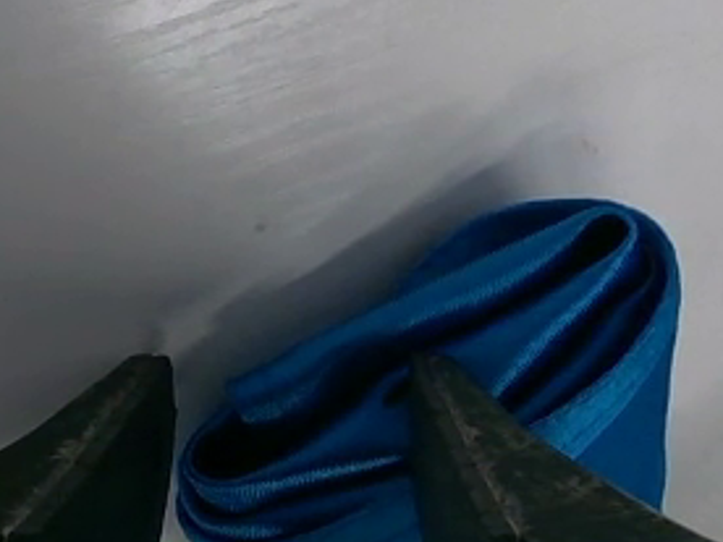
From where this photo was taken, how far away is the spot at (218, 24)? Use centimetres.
Roughly 12.5 cm.
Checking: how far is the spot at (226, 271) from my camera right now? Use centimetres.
About 14.6 cm from the camera.
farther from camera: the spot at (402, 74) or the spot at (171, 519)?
I'd go with the spot at (171, 519).
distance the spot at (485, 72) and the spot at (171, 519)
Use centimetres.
Approximately 8.7 cm.
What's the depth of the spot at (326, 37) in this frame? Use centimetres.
Roughly 13.4 cm.
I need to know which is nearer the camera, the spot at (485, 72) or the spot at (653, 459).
The closer one is the spot at (485, 72).
